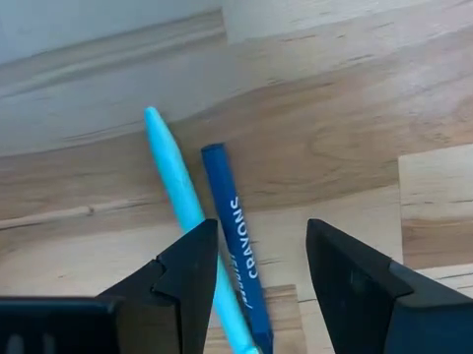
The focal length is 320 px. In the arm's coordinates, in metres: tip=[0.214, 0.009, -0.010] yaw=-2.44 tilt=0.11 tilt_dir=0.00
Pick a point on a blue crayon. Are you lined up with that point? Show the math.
Blue crayon: at (213, 152)
Going straight down, the gripper lands at: (268, 224)
Offset right in the image ≈ -0.019 m
Offset up in the image ≈ 0.028 m
Image right, in the arm's axes = (cos(yaw), sin(yaw)) = (cos(-2.44), sin(-2.44)) = (-0.764, -0.645)
Image up, in the arm's axes = (-sin(yaw), cos(yaw)) = (0.645, -0.764)
Move = offset right × image right + offset up × image up = -0.019 × (-0.764, -0.645) + 0.028 × (0.645, -0.764) = (0.033, -0.009) m
Goal = tip + move = (0.214, 0.009) + (0.033, -0.009) = (0.247, 0.000) m
Length of the move = √(0.033² + (-0.009)²) = 0.034 m
Lined up (within 0.02 m)? 0.034 ≥ 0.02, so no
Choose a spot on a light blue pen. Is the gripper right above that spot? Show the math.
Light blue pen: at (168, 155)
Going straight down, the gripper lands at: (268, 224)
Offset right in the image ≈ -0.034 m
Offset up in the image ≈ 0.026 m
Image right, in the arm's axes = (cos(yaw), sin(yaw)) = (cos(-2.44), sin(-2.44)) = (-0.764, -0.645)
Image up, in the arm's axes = (-sin(yaw), cos(yaw)) = (0.645, -0.764)
Move = offset right × image right + offset up × image up = -0.034 × (-0.764, -0.645) + 0.026 × (0.645, -0.764) = (0.043, 0.002) m
Goal = tip + move = (0.214, 0.009) + (0.043, 0.002) = (0.257, 0.011) m
Length of the move = √(0.043² + 0.002²) = 0.043 m
Lined up (within 0.02 m)? 0.043 ≥ 0.02, so no
